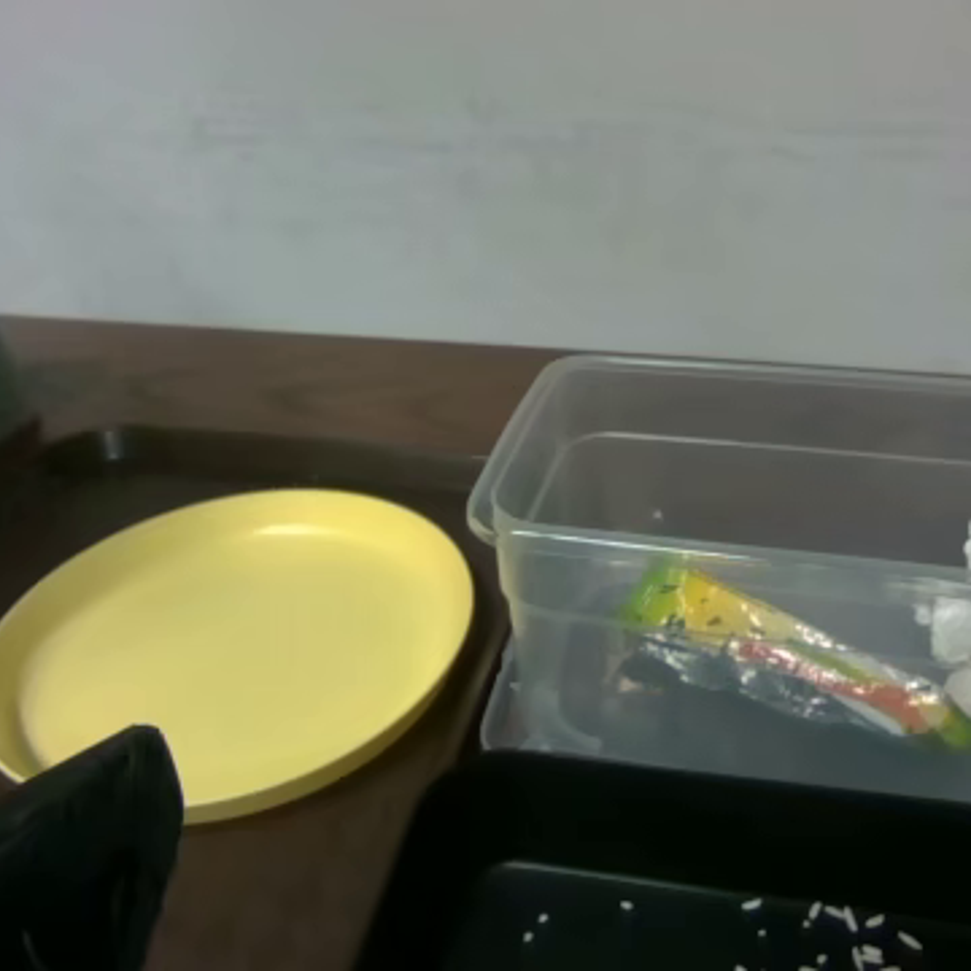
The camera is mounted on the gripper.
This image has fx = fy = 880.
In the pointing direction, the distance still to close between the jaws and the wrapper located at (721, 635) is 6.3 inches.
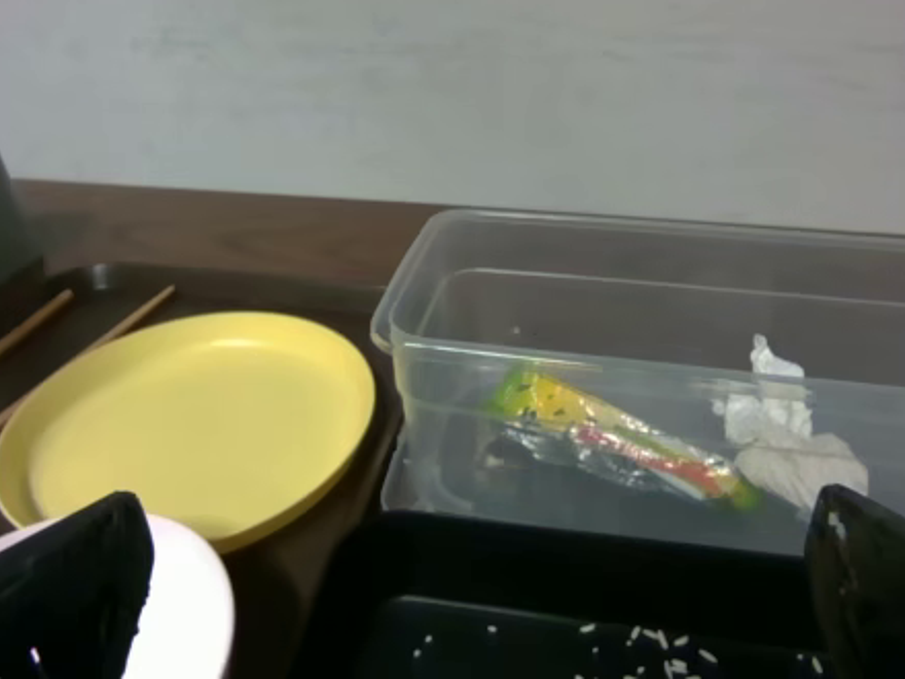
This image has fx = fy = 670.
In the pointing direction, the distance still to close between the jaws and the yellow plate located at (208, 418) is 9.1 inches.
